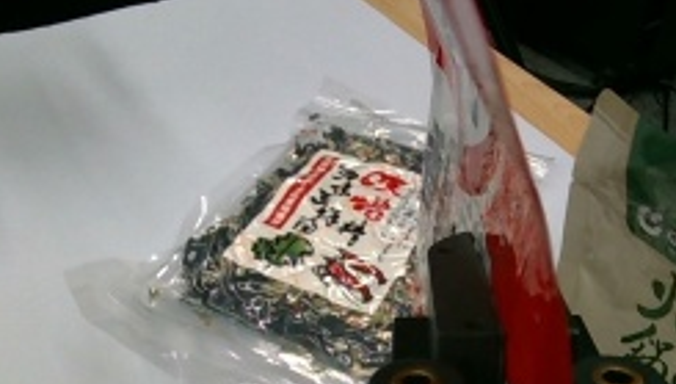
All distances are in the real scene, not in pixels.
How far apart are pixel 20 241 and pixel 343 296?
218 millimetres

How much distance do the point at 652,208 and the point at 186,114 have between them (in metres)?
0.40

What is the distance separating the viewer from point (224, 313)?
0.34 metres

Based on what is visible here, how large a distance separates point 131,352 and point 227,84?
0.27 m

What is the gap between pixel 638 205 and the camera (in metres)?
0.20

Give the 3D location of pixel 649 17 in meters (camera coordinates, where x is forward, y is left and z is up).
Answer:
(1.515, -0.821, 0.462)

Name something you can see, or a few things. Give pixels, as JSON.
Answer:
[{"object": "red bag", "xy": [492, 186]}]

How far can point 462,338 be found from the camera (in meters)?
0.07

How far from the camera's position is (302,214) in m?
0.39

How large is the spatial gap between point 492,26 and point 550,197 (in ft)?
4.27

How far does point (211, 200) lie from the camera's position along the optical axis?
414mm

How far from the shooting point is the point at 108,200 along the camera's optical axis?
0.44 metres

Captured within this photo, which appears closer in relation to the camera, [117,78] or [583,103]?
[117,78]

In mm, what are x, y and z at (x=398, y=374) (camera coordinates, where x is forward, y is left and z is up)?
(70, -7, -22)

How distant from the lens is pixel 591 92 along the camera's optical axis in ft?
5.42

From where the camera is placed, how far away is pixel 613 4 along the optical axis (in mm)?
1521

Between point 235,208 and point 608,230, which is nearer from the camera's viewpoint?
point 608,230

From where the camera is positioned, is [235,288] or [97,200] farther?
[97,200]
